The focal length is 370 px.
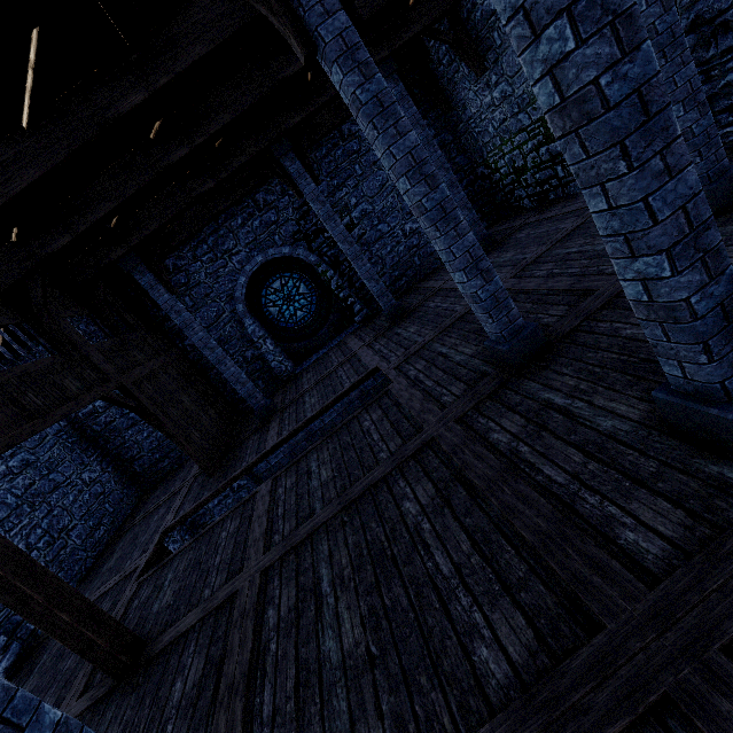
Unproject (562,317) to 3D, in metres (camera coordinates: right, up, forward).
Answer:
(2.69, 0.68, 5.02)

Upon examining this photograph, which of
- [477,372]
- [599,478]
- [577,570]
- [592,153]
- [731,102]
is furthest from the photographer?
[731,102]

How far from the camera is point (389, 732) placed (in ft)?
7.49

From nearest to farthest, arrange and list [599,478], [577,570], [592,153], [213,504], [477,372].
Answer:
[592,153] < [577,570] < [599,478] < [477,372] < [213,504]

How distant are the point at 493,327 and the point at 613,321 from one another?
1322 millimetres

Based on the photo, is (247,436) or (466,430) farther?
(247,436)

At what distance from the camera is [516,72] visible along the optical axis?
29.5ft

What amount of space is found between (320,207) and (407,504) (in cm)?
811

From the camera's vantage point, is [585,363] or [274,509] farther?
[274,509]

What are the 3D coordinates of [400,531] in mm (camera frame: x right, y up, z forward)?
(340, -1625, 3623)

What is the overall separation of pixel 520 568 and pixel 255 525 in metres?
4.19

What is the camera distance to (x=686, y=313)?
205 centimetres

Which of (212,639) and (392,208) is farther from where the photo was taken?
(392,208)

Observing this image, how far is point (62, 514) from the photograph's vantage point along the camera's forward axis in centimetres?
971

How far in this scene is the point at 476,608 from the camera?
8.41ft

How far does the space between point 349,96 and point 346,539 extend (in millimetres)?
4686

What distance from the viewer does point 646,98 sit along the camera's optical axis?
5.63 ft

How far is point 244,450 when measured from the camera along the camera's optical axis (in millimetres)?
9432

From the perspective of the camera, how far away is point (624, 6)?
1.61 meters

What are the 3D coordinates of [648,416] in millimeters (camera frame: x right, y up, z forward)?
(2266, -402, 2945)

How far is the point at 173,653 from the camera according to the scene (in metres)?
4.31

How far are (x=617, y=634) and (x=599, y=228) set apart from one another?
7.40 feet

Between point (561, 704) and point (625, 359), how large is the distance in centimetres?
296
